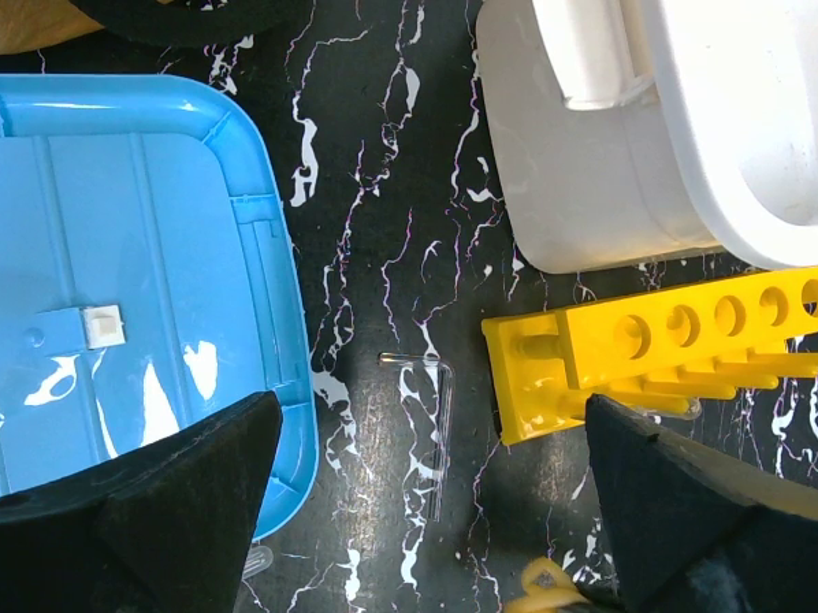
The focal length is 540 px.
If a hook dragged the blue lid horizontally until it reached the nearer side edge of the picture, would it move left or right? Left
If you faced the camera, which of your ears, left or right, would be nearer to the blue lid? Right
